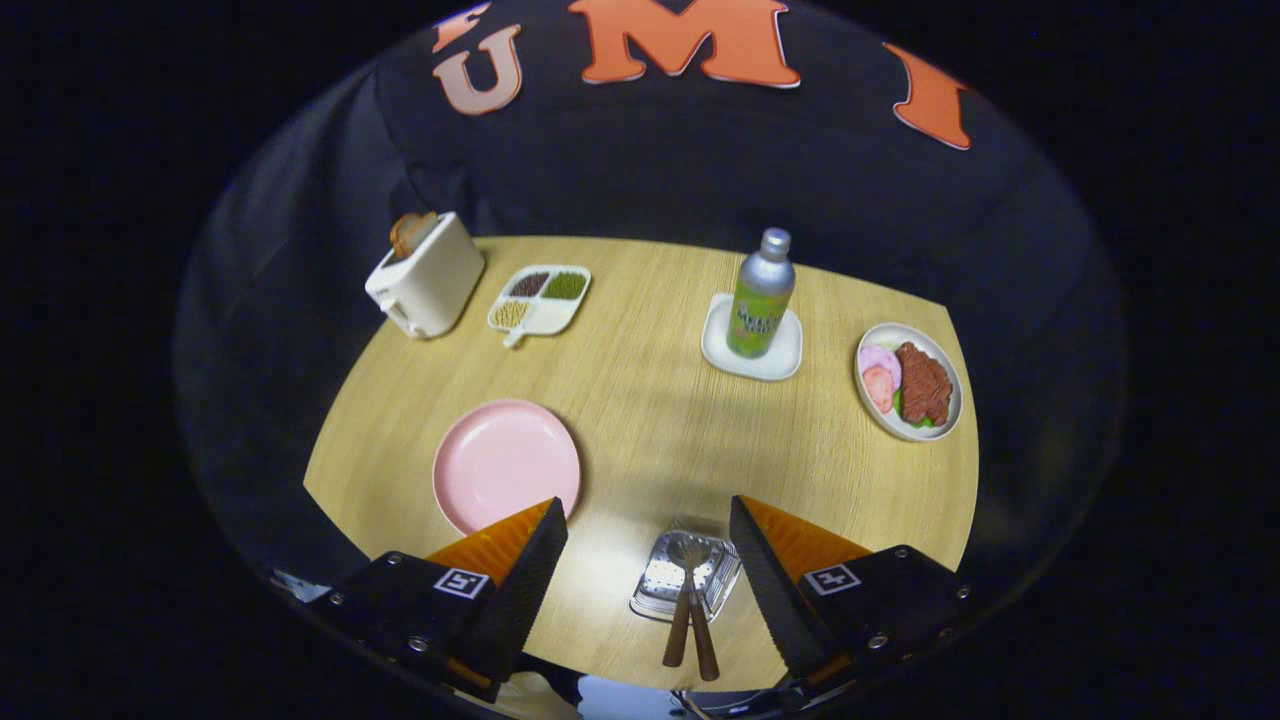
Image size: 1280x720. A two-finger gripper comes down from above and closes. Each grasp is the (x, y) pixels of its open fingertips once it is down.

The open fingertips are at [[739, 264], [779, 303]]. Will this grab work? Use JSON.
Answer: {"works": false, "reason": "misses"}

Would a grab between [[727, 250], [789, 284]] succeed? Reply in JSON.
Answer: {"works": false, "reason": "slips"}

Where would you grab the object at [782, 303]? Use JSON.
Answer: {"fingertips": [[737, 244], [799, 276]]}

